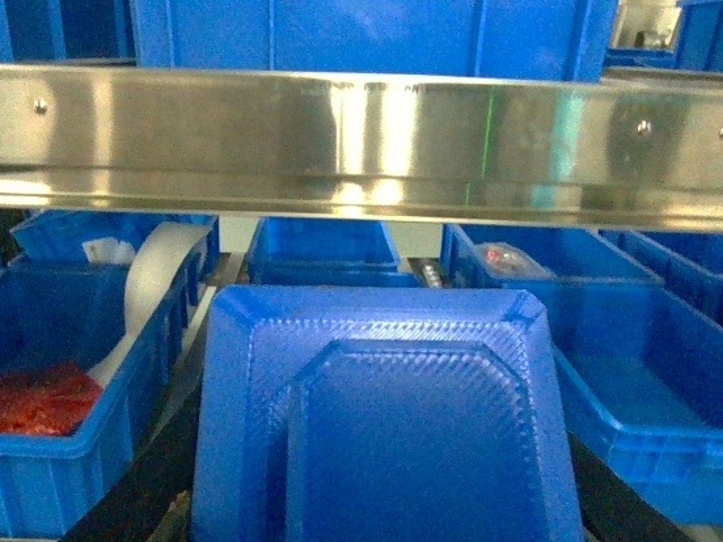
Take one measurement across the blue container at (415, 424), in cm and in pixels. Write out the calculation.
True size ≈ 4.4 cm
Endpoints: (201, 424), (562, 424)
Size in pixels = 562 − 201 = 361 px
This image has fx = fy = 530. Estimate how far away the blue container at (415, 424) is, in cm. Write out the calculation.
Distance from the camera = focal length × true size / size in pixels = 530 × 4.4 / 361 = 6.5 cm
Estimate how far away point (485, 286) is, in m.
1.075
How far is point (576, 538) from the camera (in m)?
0.059
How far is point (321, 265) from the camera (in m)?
1.072
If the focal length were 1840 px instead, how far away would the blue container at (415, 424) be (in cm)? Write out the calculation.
Distance from the camera = focal length × true size / size in pixels = 1840 × 4.4 / 361 = 22.4 cm
